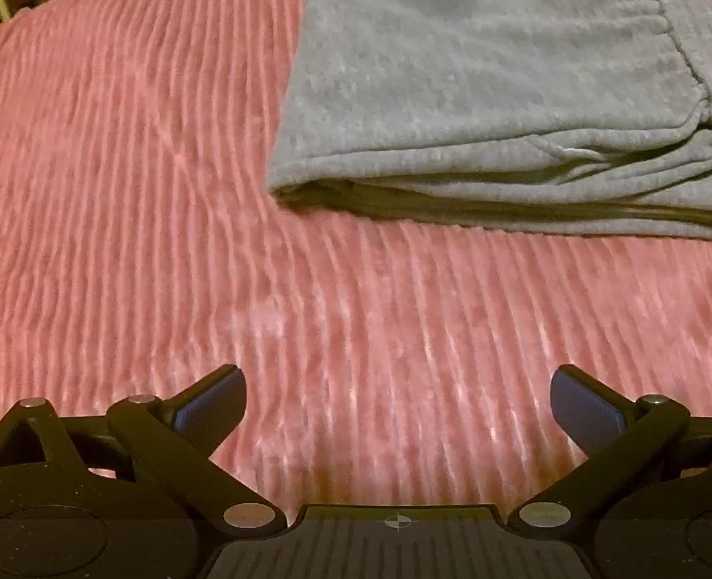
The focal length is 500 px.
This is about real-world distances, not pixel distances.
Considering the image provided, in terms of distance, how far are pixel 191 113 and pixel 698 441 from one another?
364mm

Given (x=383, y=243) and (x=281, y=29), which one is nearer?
(x=383, y=243)

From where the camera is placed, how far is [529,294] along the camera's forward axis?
26.9 centimetres

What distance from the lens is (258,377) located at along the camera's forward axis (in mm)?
260

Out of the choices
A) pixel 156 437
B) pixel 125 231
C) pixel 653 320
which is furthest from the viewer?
pixel 125 231

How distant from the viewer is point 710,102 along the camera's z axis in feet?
0.777

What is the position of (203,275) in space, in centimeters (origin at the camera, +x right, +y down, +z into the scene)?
(-9.0, -0.7, 28.8)

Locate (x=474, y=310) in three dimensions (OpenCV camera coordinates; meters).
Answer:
(0.063, 0.012, 0.267)

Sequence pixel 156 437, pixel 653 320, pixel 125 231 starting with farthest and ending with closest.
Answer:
pixel 125 231
pixel 653 320
pixel 156 437

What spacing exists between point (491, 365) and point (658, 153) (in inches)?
6.39

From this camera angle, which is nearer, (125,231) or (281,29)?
(125,231)

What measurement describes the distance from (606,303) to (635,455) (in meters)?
0.214

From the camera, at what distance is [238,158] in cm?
32.3

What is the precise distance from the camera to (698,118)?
0.782 feet

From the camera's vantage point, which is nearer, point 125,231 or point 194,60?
point 125,231

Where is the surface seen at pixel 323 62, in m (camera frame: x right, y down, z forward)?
(-0.019, -0.123, 0.257)

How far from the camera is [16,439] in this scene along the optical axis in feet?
0.255

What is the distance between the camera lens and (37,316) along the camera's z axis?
11.11 inches

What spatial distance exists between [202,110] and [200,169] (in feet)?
0.188

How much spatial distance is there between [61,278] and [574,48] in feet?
1.233

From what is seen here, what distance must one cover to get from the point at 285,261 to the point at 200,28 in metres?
0.260

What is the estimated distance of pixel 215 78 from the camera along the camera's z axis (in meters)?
0.362

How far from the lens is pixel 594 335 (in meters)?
0.256
